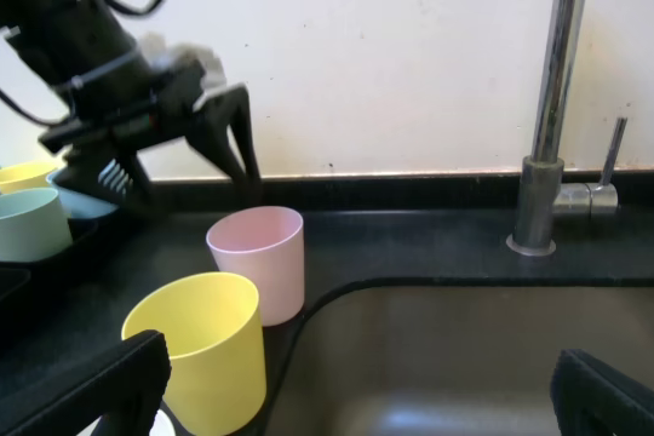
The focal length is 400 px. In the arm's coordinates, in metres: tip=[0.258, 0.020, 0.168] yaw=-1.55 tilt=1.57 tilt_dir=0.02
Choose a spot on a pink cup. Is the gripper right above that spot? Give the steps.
Pink cup: pixel (259, 262)
Going straight down, the gripper lands: below the image
Offset right in the image: about -0.086 m
Offset up in the image: about 0.173 m
Image right, in the arm's axes = (cos(yaw), sin(yaw)) = (cos(-1.55), sin(-1.55)) = (0.021, -1.000)
Image up, in the arm's axes = (-sin(yaw), cos(yaw)) = (1.000, 0.021)
Move = offset right * image right + offset up * image up = -0.086 * (0.021, -1.000) + 0.173 * (1.000, 0.021) = (0.171, 0.090) m
New position = tip + move = (0.258, 0.020) + (0.171, 0.090) = (0.429, 0.110) m
Length of the move = sqrt(0.171^2 + 0.090^2) = 0.193 m
Lined up (within 0.02 m)? 0.193 >= 0.02, so no
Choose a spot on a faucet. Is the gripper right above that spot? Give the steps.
Faucet: pixel (556, 121)
Going straight down, the gripper lands: below the image
Offset right in the image: about 0.167 m
Offset up in the image: about 0.286 m
Image right, in the arm's axes = (cos(yaw), sin(yaw)) = (cos(-1.55), sin(-1.55)) = (0.021, -1.000)
Image up, in the arm's axes = (-sin(yaw), cos(yaw)) = (1.000, 0.021)
Move = offset right * image right + offset up * image up = 0.167 * (0.021, -1.000) + 0.286 * (1.000, 0.021) = (0.290, -0.161) m
New position = tip + move = (0.258, 0.020) + (0.290, -0.161) = (0.548, -0.141) m
Length of the move = sqrt(0.290^2 + (-0.161)^2) = 0.332 m
Lined up (within 0.02 m)? 0.332 >= 0.02, so no
